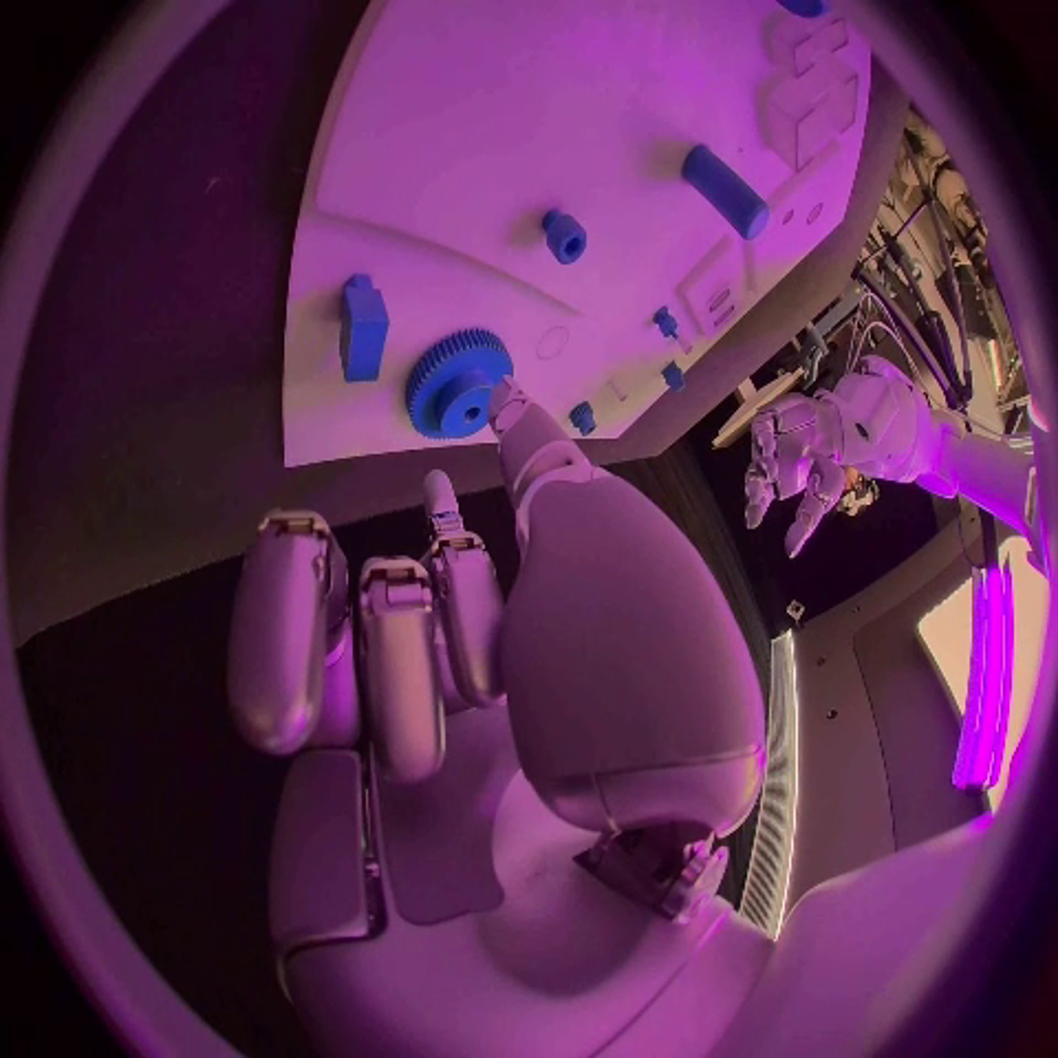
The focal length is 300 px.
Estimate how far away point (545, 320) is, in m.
0.15
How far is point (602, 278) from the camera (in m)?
0.13
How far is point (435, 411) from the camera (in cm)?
14.3
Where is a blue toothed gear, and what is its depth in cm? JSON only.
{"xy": [457, 382], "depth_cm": 13.4}
